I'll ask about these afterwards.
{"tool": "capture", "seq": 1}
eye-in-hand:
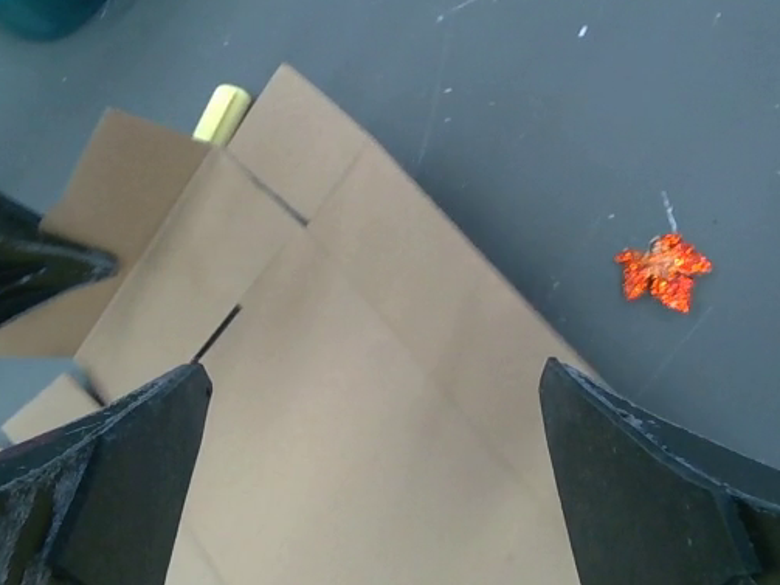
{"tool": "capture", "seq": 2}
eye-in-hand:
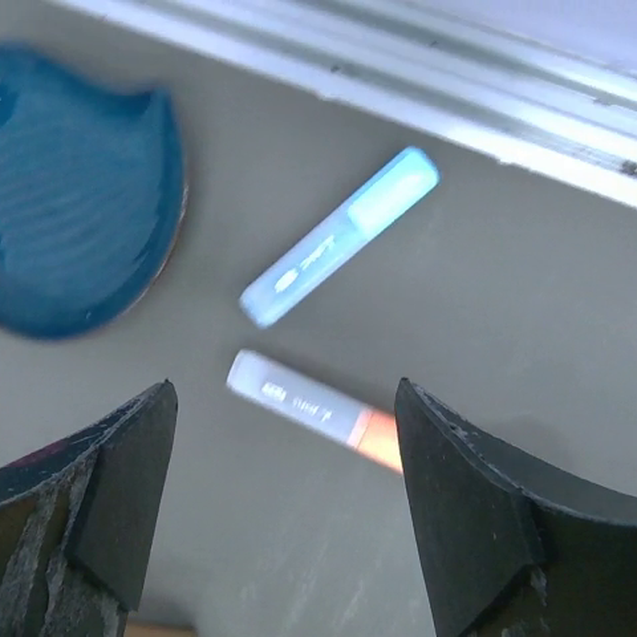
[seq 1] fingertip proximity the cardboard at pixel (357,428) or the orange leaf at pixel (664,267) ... cardboard
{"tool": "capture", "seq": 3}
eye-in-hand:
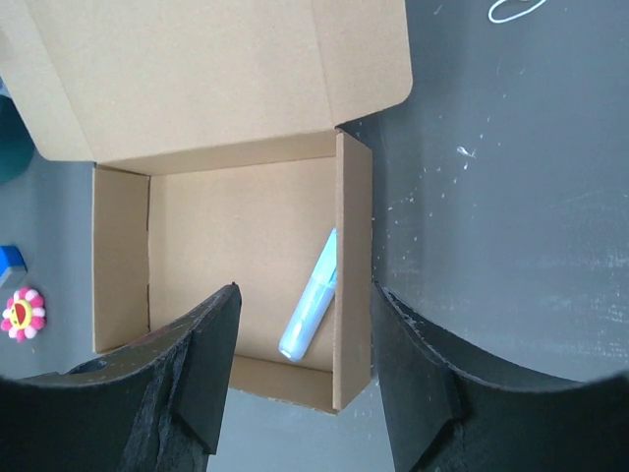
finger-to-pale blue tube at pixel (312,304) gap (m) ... 0.16
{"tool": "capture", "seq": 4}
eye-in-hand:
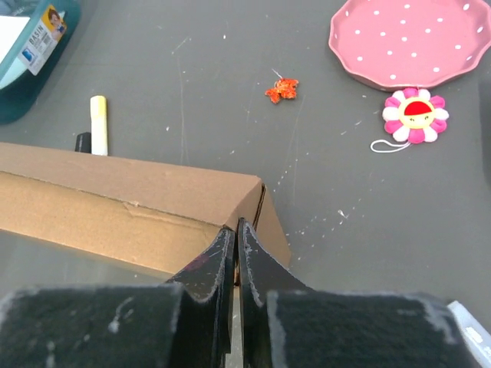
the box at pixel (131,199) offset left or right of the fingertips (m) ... left by 0.06
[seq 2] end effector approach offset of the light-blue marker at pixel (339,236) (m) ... 0.12
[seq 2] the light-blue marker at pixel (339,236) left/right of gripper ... right
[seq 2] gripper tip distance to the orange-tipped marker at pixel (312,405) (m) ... 0.12
